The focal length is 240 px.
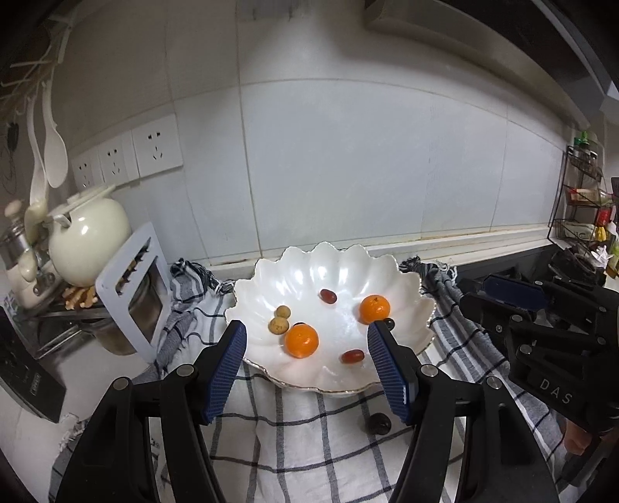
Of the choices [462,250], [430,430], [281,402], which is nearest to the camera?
[430,430]

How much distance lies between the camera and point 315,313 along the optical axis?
1.209 feet

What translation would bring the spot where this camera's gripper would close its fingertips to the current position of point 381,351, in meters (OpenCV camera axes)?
(0.033, 0.004, -0.035)

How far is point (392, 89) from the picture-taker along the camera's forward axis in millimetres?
302

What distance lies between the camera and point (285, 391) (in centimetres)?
26.5

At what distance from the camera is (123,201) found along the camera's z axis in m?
0.330

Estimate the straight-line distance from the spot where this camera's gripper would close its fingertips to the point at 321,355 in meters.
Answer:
0.197

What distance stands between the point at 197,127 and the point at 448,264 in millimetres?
556

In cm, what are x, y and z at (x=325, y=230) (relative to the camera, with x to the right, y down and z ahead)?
(3.4, -6.0, 43.6)

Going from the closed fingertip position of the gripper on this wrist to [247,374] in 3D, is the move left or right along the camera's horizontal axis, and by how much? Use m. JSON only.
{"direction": "left", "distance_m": 0.079}

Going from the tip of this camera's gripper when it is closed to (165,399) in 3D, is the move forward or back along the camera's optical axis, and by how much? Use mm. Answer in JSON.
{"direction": "back", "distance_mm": 73}

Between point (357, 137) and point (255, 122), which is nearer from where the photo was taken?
point (255, 122)

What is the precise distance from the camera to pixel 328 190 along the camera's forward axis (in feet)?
1.290

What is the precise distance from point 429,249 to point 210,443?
1.745ft

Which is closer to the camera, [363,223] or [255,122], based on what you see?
[255,122]

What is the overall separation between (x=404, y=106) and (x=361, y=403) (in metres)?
0.456

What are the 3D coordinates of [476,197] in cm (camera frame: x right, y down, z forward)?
(39.8, -15.4, 43.9)

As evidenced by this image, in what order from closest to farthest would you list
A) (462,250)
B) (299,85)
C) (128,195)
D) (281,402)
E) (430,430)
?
1. (430,430)
2. (281,402)
3. (299,85)
4. (128,195)
5. (462,250)

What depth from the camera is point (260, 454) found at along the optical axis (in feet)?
0.639

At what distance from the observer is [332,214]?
421mm

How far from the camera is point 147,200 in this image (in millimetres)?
342

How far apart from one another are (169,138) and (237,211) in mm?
176

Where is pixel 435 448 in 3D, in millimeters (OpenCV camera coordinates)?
(33, 48, 40)

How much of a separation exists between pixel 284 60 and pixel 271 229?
0.292 metres

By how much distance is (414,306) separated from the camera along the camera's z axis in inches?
12.55

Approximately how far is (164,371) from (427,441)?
1.129 feet

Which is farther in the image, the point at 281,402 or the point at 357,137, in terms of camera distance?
the point at 357,137
